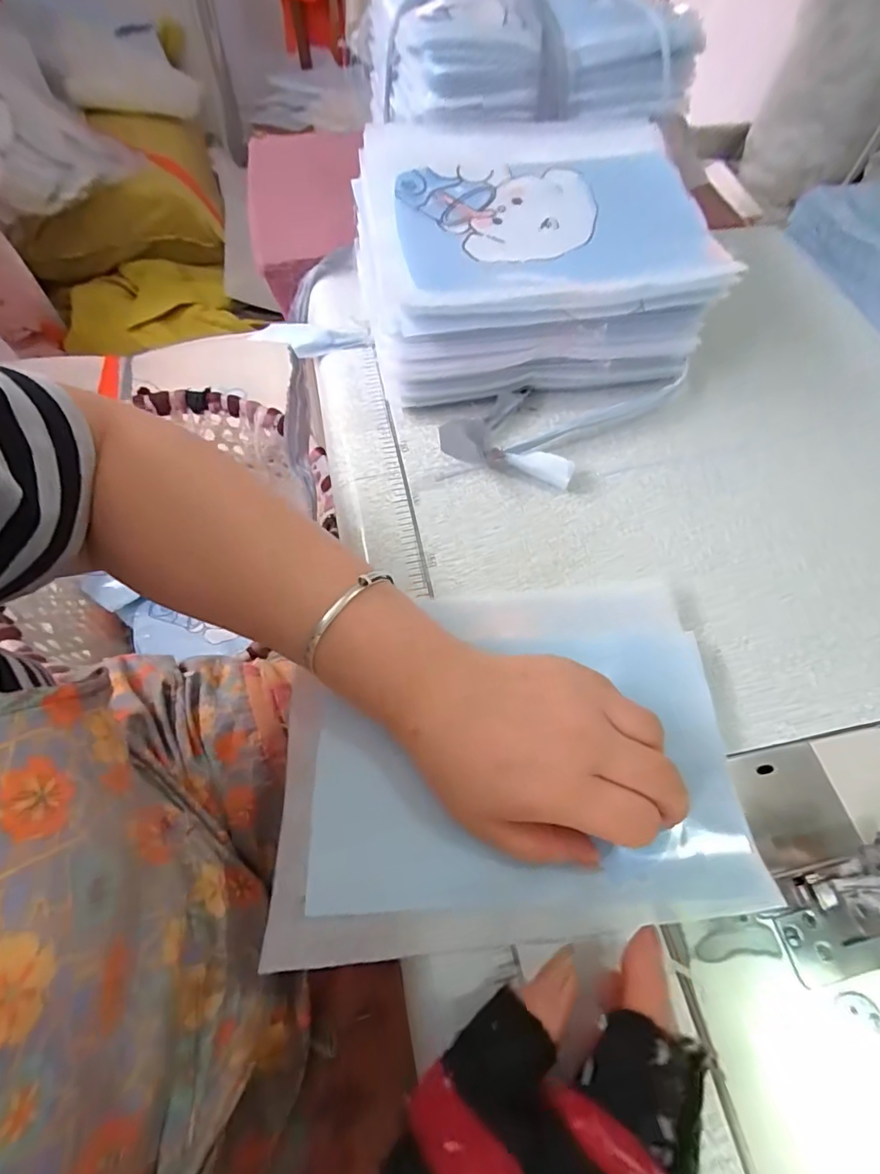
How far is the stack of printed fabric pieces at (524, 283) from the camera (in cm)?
39.9
